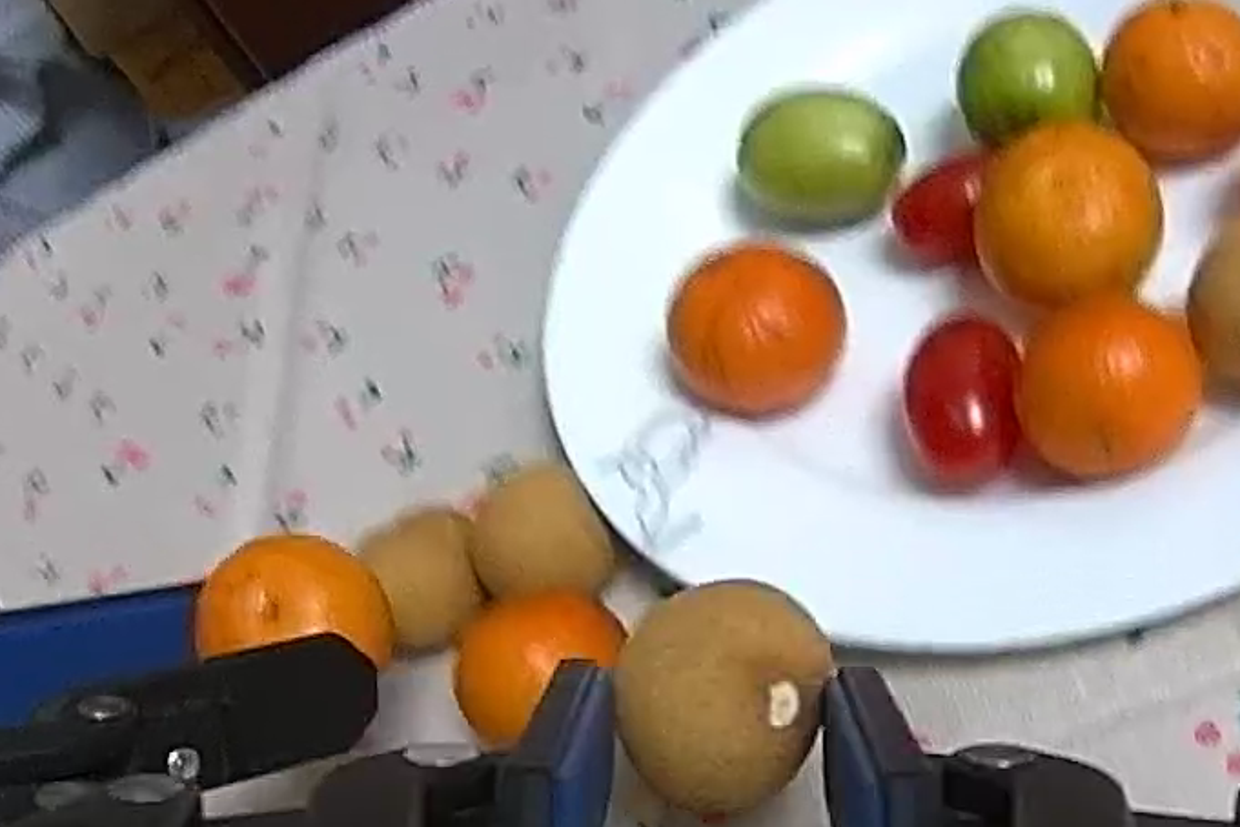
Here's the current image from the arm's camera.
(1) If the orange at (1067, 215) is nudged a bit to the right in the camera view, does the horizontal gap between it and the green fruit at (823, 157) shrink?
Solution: no
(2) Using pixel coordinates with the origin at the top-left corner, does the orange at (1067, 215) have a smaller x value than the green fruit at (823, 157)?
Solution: no
